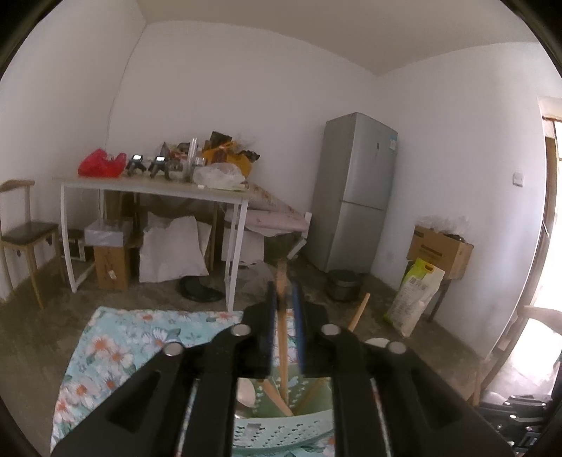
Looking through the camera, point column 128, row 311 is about 0.36 m away.
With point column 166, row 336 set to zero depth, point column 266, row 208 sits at 1.84 m.
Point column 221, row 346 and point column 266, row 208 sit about 2.13 m from each other.
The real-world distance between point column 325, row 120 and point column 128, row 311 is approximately 2.55 m.
